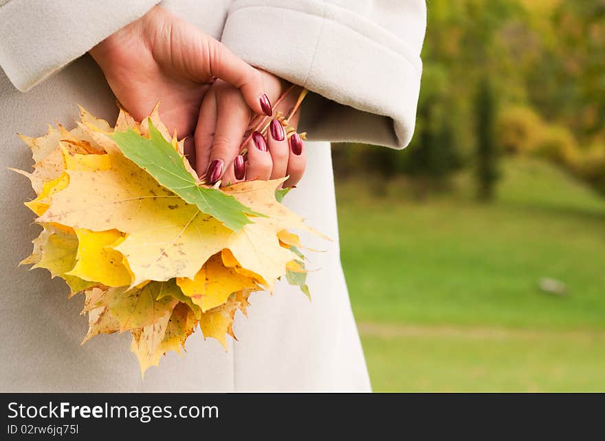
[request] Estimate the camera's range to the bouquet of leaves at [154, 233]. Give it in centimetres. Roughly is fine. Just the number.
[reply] 91
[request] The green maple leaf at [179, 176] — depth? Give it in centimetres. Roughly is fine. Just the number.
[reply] 92
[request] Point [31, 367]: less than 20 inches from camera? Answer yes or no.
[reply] no
